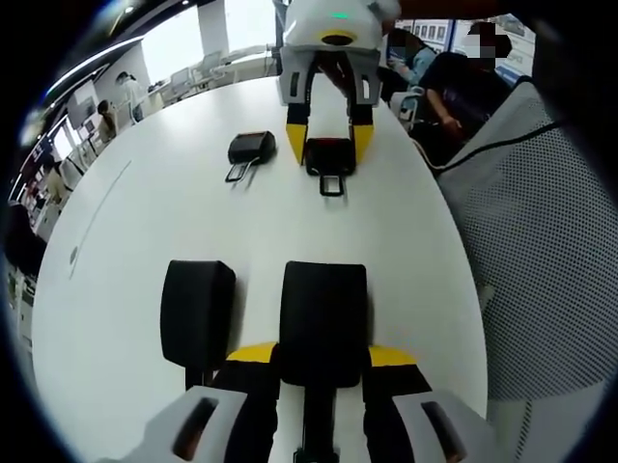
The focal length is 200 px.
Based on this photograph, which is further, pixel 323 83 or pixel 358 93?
pixel 323 83

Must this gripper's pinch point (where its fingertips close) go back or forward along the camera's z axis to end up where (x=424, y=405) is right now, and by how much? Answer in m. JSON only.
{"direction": "back", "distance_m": 0.069}

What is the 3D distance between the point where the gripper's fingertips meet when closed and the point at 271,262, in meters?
0.074

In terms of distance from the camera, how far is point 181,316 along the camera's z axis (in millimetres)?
105

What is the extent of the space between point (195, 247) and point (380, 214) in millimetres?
172

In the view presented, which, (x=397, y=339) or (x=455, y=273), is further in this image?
(x=455, y=273)

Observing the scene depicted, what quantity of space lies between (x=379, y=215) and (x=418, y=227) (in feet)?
0.127

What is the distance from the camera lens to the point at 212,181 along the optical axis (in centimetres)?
20.5

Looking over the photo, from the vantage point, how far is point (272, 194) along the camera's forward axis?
0.630ft

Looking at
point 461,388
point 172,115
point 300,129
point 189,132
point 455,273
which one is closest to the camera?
point 461,388

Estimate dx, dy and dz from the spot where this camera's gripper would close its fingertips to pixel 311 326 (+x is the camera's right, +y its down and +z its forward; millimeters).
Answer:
(-8, -13, -5)

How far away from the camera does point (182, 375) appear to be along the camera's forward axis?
0.354ft

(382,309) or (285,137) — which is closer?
(382,309)

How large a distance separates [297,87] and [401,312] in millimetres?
223

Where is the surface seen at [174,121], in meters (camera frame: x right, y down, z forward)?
(-0.353, -0.307, 0.336)

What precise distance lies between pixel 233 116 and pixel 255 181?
0.218 metres

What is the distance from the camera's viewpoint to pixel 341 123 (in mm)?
268

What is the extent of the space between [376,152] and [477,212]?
14.0cm

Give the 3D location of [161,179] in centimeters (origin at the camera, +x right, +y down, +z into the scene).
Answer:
(-22.2, -9.5, 21.6)

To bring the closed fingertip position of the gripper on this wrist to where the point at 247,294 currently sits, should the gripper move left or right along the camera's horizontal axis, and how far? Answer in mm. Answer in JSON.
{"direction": "left", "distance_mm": 56}

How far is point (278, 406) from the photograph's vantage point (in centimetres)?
10.5

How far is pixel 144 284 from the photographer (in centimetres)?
14.3

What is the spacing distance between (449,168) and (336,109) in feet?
0.708

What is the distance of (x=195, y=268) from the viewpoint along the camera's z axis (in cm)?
12.0

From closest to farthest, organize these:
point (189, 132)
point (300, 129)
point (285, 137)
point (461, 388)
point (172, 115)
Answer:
point (461, 388), point (300, 129), point (285, 137), point (189, 132), point (172, 115)

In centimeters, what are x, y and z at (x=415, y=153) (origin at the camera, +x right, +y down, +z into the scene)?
(13.0, -12.6, 23.5)

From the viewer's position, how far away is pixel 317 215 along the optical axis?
0.588 ft
